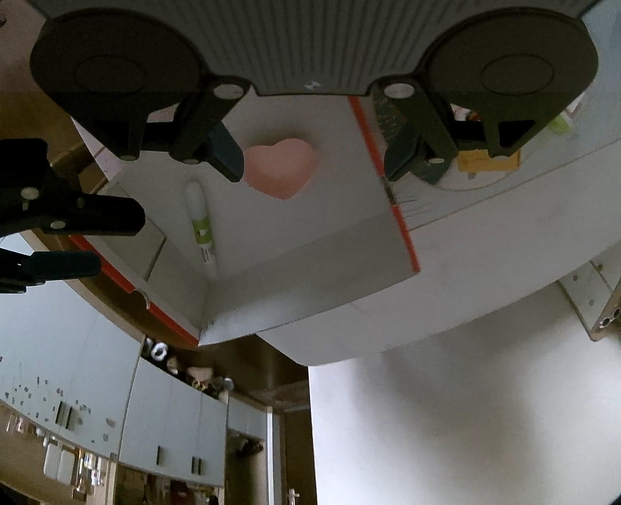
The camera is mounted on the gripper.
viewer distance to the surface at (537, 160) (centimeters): 29
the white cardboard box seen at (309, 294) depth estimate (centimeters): 30
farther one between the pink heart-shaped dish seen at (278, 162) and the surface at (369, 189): surface at (369, 189)
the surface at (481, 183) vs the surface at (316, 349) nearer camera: surface at (481, 183)
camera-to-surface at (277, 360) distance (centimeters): 201
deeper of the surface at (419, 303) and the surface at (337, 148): surface at (419, 303)
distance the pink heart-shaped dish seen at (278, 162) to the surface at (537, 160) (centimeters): 33
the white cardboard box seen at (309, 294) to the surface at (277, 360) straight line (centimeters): 191
